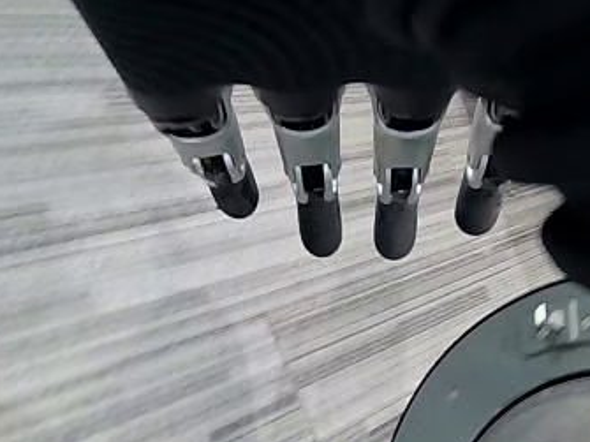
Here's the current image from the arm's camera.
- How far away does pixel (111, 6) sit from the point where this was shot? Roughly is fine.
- Roughly 8 cm
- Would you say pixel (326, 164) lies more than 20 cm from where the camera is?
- No
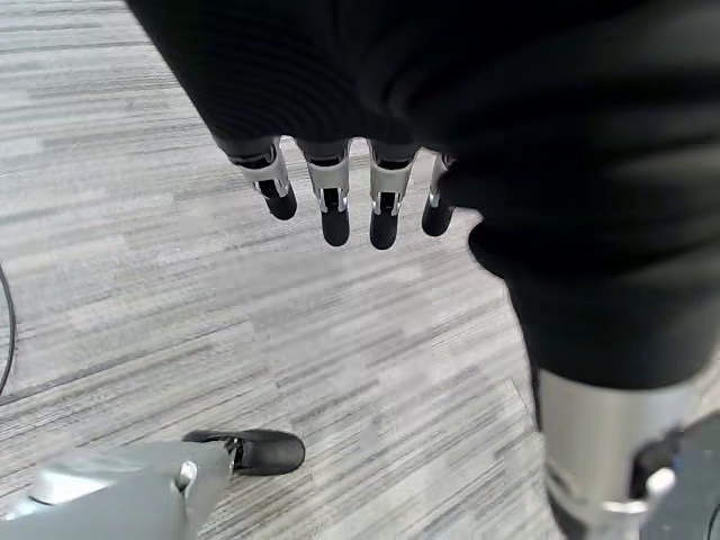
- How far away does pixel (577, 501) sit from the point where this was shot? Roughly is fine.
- Roughly 7 cm
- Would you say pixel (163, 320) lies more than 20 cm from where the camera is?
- Yes
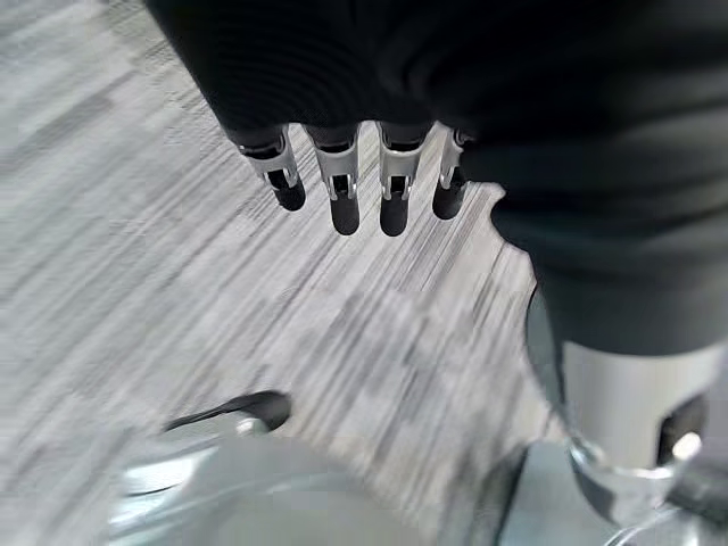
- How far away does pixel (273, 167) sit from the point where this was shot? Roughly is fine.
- Roughly 12 cm
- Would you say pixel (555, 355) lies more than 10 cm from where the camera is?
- No
